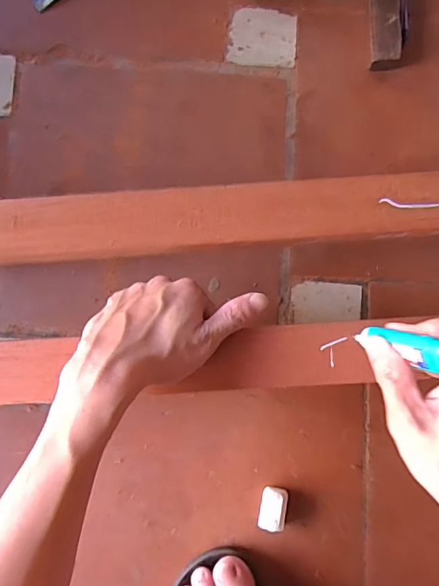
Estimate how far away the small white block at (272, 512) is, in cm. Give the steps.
Opposite edges: (276, 487), (269, 532)
Actual size ≈ 4.4 cm
Apparent size = √((276 - 269)² + (532 - 487)²) = 46 px
Focal length ≈ 460 px
Distance = focal length · actual size / apparent size = 460 · 4.4 / 46 = 44.0 cm
